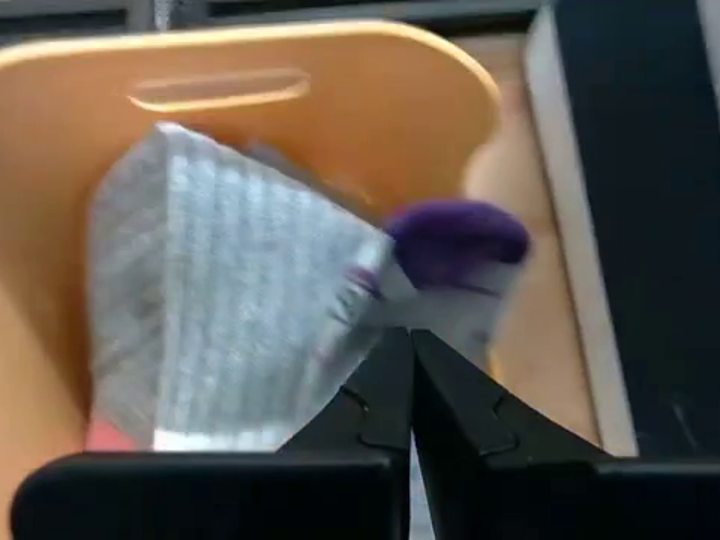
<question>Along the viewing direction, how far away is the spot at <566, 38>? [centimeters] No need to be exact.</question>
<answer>Looks like 20 cm.</answer>
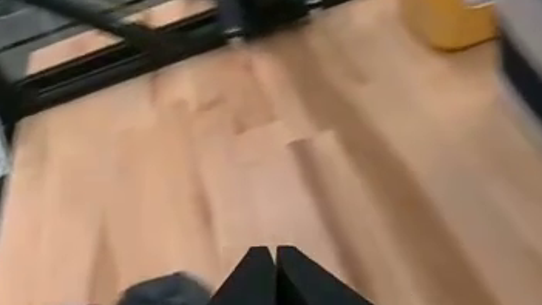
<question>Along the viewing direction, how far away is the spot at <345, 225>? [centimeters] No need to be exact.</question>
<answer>Looks like 41 cm.</answer>
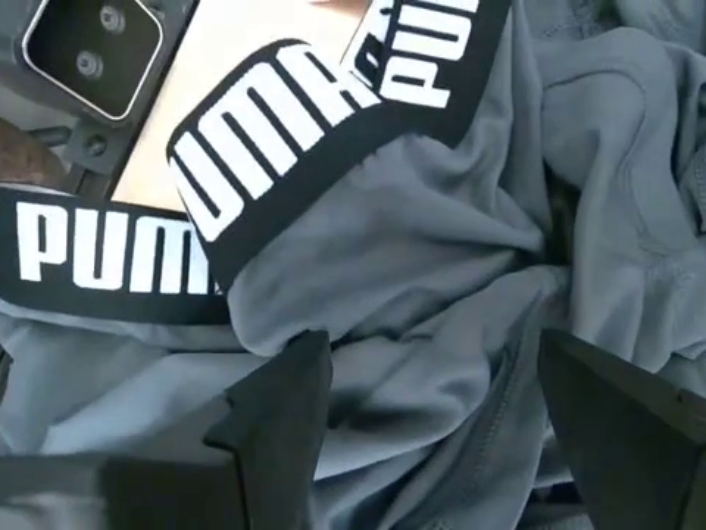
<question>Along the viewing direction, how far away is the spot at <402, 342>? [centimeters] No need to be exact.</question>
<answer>Looks like 12 cm.</answer>
